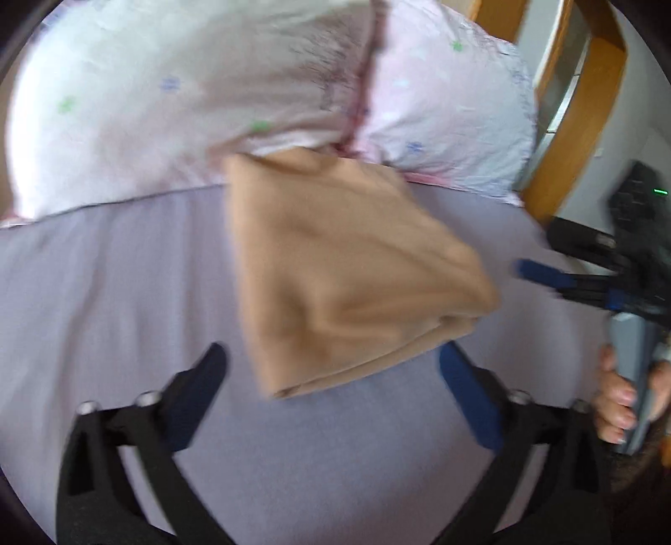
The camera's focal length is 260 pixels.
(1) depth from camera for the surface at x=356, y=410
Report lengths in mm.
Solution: 155
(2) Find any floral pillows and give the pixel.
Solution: x=167, y=105
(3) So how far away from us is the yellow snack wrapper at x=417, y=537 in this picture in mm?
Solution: Not in the image.
